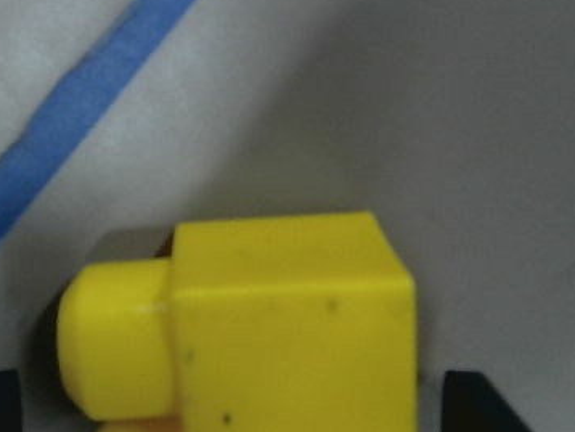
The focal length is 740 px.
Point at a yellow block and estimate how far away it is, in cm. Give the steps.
Position in the image: (269, 334)
Endpoints: (61, 358), (415, 358)
Size in pixels = 415 - 61 = 354 px
Physical size: about 5.7 cm
Distance from the camera = focal length * physical size / size in pixels = 740 * 5.7 / 354 = 11.9 cm
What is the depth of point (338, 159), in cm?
14.0
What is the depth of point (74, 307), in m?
0.125
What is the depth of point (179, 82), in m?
0.138
